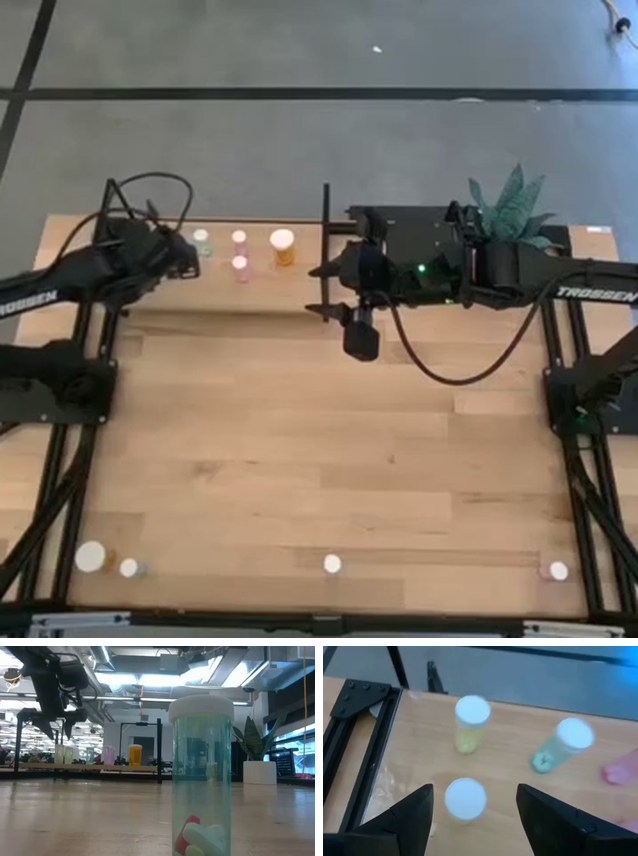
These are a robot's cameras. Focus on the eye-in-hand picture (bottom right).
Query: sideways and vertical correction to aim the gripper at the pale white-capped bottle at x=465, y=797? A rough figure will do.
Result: left: 0 cm, down: 1 cm
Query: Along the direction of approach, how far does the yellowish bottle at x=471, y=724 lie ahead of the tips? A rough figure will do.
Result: about 6 cm
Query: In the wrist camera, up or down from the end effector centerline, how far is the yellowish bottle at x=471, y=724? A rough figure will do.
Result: up: 3 cm
